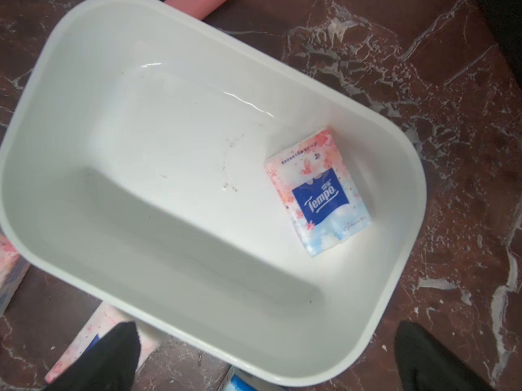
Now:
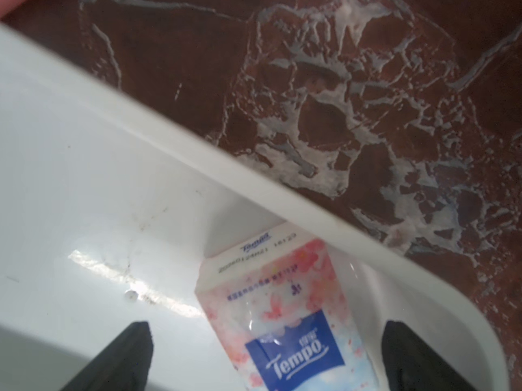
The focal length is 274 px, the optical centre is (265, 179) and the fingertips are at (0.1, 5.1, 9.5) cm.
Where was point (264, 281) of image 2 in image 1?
[300, 152]
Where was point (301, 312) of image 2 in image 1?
[321, 169]
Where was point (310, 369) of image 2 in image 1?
[330, 205]
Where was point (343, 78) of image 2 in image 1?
[335, 59]
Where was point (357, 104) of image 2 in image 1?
[345, 72]
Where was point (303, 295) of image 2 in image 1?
[321, 159]
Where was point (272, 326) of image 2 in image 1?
[306, 178]
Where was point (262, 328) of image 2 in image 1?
[300, 180]
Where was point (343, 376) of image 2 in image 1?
[349, 211]
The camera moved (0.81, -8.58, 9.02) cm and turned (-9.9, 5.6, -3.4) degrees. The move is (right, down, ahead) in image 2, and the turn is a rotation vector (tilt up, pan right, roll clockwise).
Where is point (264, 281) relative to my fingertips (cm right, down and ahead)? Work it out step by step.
Match in image 1: (300, 152)
Lens distortion: small
Corrected for the turn = (300, 152) rotated by (9.9, -5.6, 3.4) degrees = (277, 105)
Parallax in y = 105 − 281 = -176 px
Pixels from centre = 105 − 179 = -74 px
Depth = (focal length × move down − pixels from centre × move ahead) / parallax = (274 × (-8.58) − (-74) × 9.02) / (-176) = (-2350.92 − (-667.48)) / (-176) = -1683.44 / (-176) = 9.6 cm
Right of the camera ≈ 0.0 cm
Down from the camera ≈ 3.3 cm
Offset = (right, down, depth) − fingertips = (0.0, 3.3, 9.6) − (0.1, 5.1, 9.5) = (-0.1, -1.8, 0.1) cm
Between the fingers? maybe
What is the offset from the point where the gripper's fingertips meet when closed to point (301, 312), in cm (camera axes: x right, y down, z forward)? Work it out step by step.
Match in image 1: (321, 169)
Lens distortion: small
Corrected for the turn = (321, 169) rotated by (9.9, -5.6, 3.4) degrees = (296, 124)
Parallax in y = 124 − 312 = -188 px
Pixels from centre = 124 − 179 = -55 px
Depth = (focal length × move down − pixels from centre × move ahead) / parallax = (274 × (-8.58) − (-55) × 9.02) / (-188) = (-2350.92 − (-496.1)) / (-188) = -1854.82 / (-188) = 9.9 cm
Right of the camera ≈ 1.3 cm
Down from the camera ≈ 4.4 cm
Offset = (right, down, depth) − fingertips = (1.3, 4.4, 9.9) − (0.1, 5.1, 9.5) = (1.2, -0.7, 0.4) cm
Between the fingers? maybe
